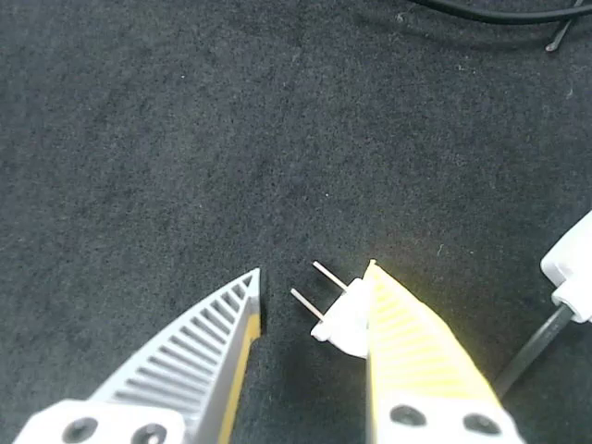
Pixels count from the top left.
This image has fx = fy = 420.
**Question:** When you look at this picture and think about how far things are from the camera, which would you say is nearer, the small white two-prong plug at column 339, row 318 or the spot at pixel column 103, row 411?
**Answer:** The spot at pixel column 103, row 411 is in front.

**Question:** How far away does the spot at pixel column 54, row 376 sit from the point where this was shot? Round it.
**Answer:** 14 cm, roughly.

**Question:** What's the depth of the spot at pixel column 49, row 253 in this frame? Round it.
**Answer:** It's roughly 15 cm from the lens.

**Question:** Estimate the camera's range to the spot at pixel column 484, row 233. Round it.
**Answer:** Around 15 cm.

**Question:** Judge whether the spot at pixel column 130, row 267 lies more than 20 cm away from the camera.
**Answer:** nope

